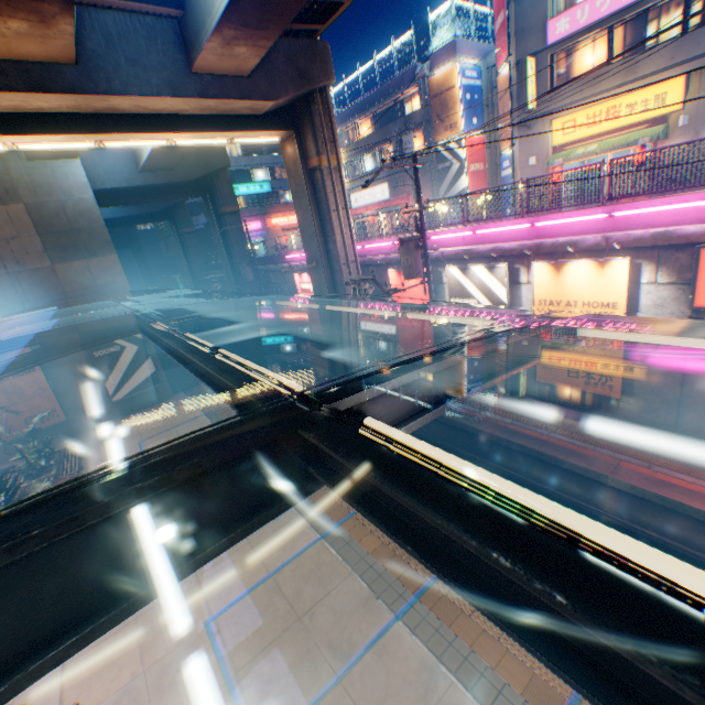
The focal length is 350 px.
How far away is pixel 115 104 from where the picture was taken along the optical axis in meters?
11.4

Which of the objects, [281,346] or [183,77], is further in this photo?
[281,346]

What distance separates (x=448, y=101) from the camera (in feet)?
86.3

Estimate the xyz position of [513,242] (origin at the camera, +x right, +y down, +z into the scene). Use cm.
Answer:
(582, -395, 1271)

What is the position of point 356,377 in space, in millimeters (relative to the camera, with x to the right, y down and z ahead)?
(23, 148, 2100)

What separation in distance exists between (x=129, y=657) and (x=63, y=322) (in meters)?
10.2

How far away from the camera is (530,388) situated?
14164 mm

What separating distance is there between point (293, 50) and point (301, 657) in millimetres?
19447

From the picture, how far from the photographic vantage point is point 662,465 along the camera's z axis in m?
9.96

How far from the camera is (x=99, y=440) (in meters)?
18.7

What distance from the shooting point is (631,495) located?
32.1ft

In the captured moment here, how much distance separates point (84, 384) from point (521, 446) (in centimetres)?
2241

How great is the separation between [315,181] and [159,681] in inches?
695

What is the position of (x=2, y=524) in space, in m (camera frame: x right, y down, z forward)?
(-1.18, 0.58, 1.19)

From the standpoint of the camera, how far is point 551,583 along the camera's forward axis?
0.82 m

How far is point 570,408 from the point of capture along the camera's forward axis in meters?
13.1

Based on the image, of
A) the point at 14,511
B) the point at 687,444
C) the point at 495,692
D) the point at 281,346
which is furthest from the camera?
the point at 281,346

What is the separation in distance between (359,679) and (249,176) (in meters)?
50.7

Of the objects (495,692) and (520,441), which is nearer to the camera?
(495,692)

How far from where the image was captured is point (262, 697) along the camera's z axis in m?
6.62

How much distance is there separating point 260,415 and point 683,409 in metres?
13.5

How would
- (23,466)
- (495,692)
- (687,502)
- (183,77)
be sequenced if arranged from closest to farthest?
(495,692)
(687,502)
(183,77)
(23,466)

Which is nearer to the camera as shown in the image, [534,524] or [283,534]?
[534,524]
